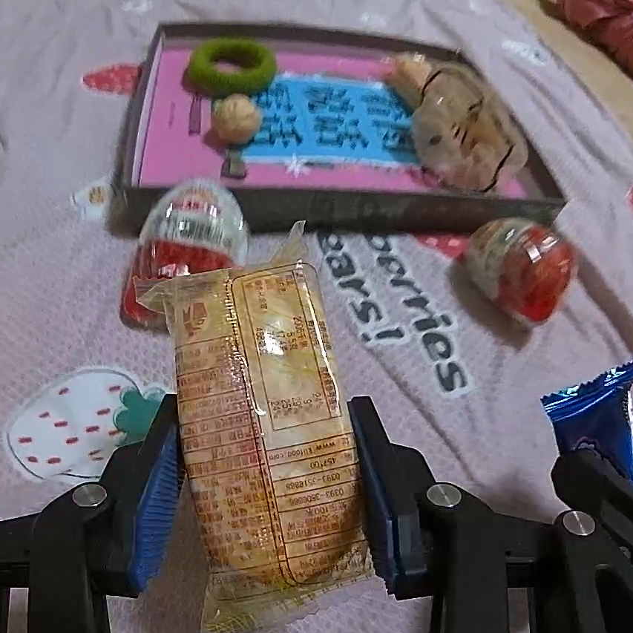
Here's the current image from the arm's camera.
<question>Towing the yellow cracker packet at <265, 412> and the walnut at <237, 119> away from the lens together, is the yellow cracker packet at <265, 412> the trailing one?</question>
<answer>yes</answer>
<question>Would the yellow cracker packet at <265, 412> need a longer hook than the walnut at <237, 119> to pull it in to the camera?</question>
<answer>no</answer>
